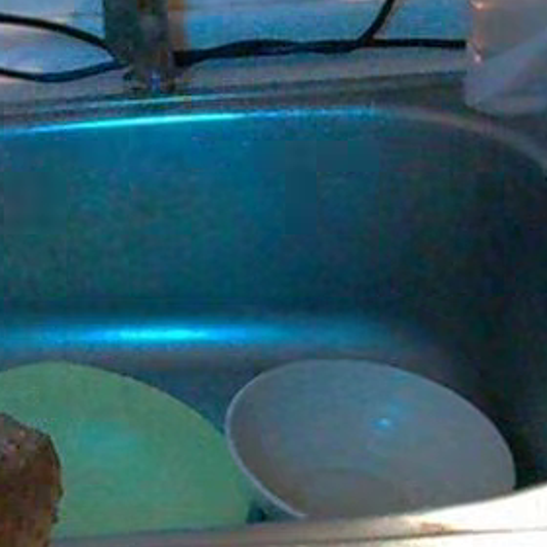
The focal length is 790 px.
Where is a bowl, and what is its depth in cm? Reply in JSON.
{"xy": [329, 438], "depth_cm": 46.1}
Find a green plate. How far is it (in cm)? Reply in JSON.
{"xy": [147, 467], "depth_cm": 46.6}
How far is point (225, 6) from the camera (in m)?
0.55
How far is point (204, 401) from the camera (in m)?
0.52
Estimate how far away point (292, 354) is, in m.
0.55
